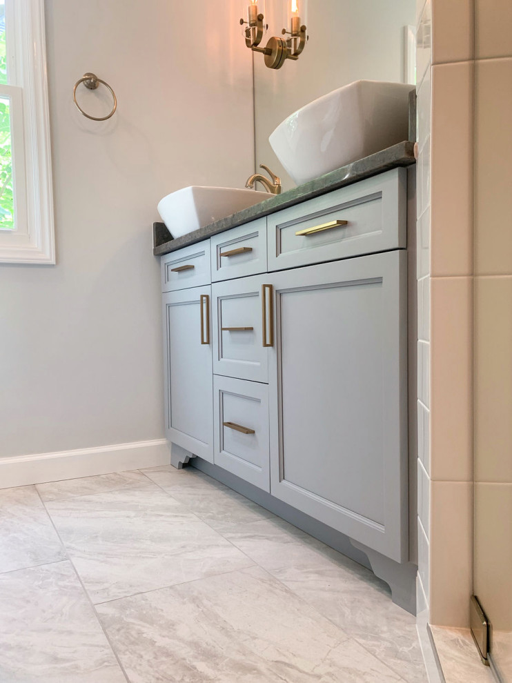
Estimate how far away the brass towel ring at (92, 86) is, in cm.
214.5
